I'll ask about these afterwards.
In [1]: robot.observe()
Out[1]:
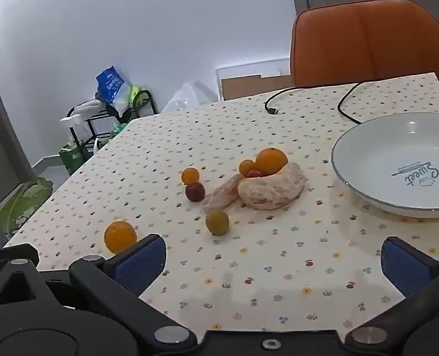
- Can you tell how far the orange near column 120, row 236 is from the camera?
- Approximately 14.1 inches.
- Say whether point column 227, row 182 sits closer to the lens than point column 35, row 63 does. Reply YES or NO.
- YES.
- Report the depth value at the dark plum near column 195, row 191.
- Approximately 16.6 inches.
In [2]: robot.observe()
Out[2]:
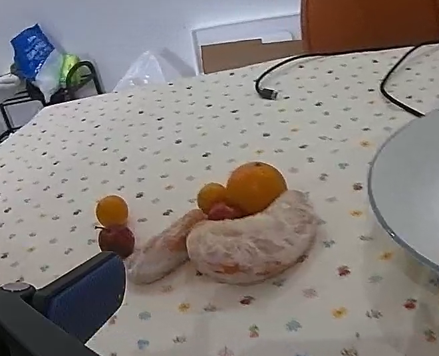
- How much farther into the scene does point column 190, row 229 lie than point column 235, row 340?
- Approximately 2.7 inches.
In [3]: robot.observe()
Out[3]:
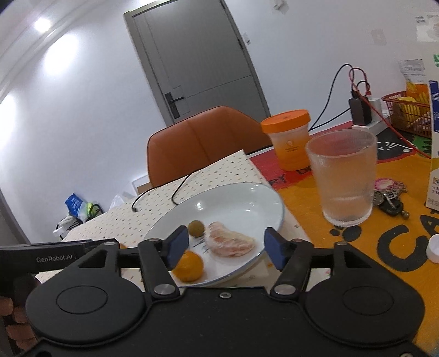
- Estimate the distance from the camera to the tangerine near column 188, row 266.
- Approximately 8.3 inches.
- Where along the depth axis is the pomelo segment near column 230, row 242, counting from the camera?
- Approximately 9.3 inches.
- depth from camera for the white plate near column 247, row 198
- Approximately 12.4 inches.
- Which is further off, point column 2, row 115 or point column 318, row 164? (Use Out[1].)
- Point column 2, row 115.
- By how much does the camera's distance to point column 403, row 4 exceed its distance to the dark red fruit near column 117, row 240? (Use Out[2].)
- Approximately 13.2 inches.
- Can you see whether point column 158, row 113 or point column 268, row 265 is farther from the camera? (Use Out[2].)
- Point column 158, row 113.
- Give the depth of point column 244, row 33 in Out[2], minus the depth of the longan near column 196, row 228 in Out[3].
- 58.7 inches.
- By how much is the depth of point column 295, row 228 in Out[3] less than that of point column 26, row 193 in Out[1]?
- 86.7 inches.
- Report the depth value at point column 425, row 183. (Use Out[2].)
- Approximately 11.6 inches.
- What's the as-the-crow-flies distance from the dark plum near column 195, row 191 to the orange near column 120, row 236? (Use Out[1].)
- Approximately 4.4 inches.
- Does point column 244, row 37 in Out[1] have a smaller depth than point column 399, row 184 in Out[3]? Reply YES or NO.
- NO.
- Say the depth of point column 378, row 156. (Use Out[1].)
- Approximately 15.0 inches.
